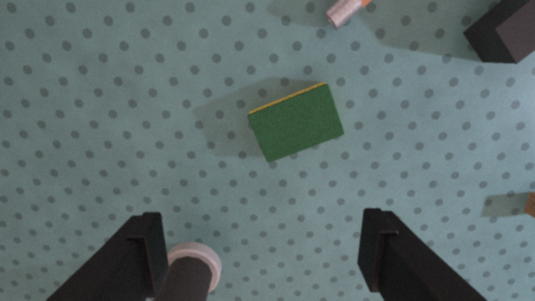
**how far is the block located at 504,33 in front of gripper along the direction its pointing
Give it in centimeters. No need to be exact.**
22 centimeters

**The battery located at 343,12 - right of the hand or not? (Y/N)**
Y

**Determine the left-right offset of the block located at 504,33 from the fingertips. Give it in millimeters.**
Right 250 millimeters

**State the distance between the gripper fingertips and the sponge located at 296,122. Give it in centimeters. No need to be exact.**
26 centimeters

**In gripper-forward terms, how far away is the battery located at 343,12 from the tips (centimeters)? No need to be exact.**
26 centimeters

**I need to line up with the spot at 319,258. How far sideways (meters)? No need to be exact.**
Right 0.09 meters

